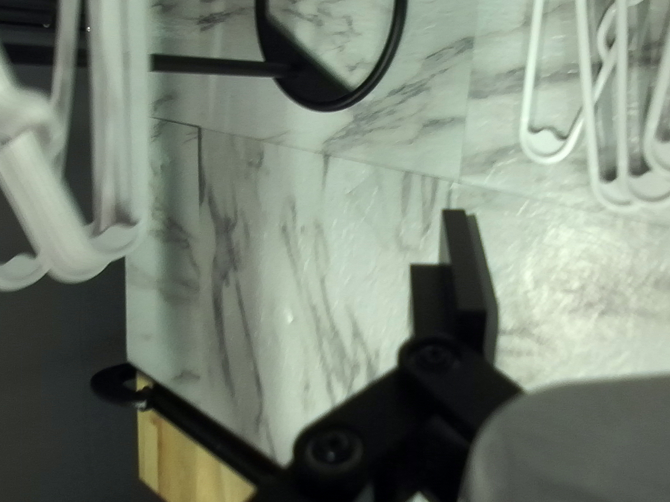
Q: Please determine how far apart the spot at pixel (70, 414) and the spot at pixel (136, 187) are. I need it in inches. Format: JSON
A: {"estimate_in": 25.7}
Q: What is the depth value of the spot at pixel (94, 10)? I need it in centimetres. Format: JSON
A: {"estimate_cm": 30.8}
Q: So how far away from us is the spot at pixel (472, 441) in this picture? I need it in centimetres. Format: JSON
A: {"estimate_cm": 9.1}
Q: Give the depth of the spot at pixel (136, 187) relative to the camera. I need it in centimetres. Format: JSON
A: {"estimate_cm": 34.3}
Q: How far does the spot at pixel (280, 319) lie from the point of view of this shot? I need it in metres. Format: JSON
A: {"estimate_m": 0.592}
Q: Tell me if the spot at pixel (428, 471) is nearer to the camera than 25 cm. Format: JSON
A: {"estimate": true}
